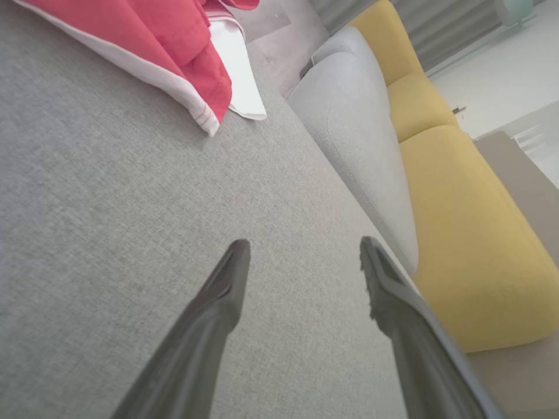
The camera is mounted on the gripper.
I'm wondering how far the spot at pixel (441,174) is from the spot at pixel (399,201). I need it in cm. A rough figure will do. 52 centimetres
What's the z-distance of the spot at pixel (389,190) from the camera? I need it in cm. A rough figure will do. 77 centimetres
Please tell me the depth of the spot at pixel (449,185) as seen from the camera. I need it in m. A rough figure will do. 1.10 metres
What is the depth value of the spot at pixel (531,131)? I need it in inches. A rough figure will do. 65 inches
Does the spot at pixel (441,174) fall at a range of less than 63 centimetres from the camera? no
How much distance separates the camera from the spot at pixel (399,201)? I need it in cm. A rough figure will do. 83 centimetres
